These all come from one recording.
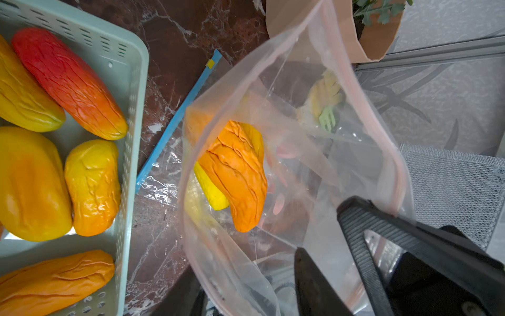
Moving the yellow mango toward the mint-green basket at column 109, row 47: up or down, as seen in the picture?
up
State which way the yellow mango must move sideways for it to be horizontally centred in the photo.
right
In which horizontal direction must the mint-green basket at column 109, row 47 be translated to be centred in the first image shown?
right
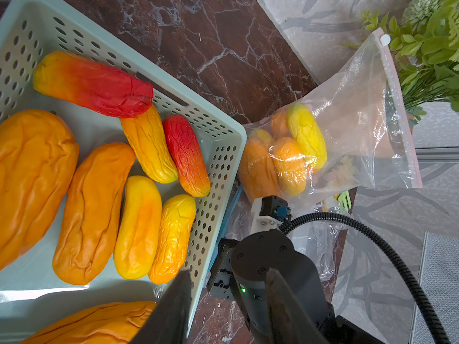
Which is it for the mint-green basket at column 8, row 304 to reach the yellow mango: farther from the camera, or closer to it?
farther
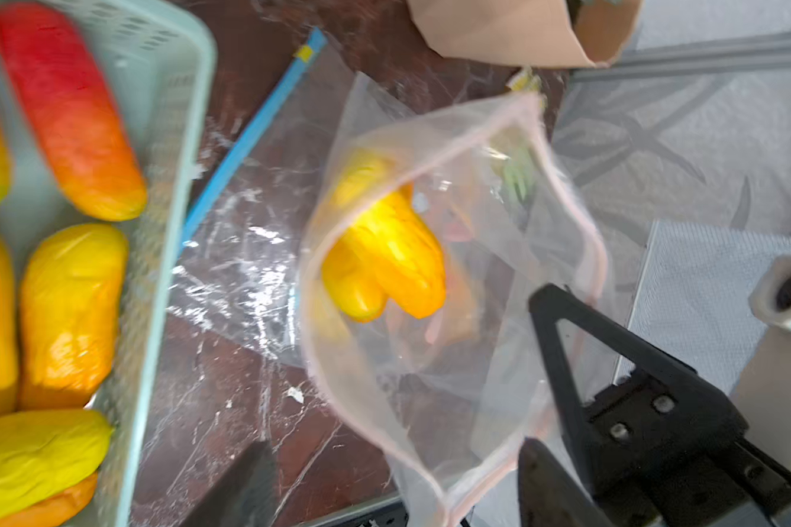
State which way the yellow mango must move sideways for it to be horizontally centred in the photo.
right
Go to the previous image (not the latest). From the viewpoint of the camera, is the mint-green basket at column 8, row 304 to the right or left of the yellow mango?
left
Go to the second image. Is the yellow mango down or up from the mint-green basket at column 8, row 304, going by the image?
up
